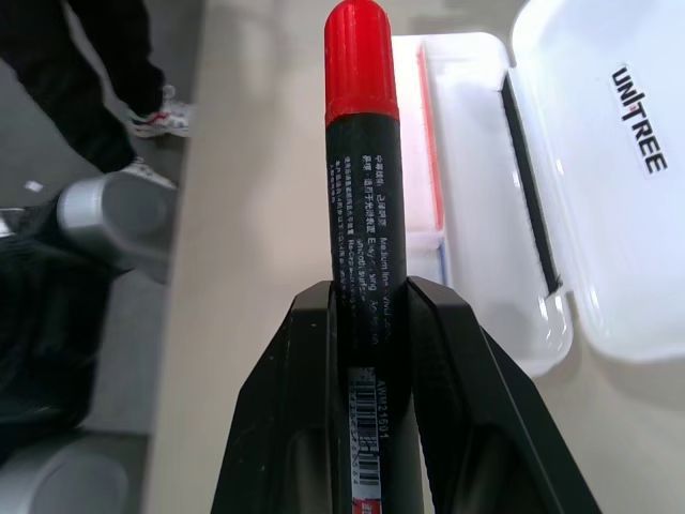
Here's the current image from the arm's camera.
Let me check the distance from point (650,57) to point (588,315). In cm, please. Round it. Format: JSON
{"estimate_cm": 11}
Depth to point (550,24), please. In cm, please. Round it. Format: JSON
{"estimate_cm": 22}
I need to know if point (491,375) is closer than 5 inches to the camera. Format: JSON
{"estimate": true}
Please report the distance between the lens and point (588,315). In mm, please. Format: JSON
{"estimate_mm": 177}
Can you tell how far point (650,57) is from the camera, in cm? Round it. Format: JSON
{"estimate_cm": 17}
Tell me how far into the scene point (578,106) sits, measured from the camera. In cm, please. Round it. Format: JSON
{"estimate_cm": 20}
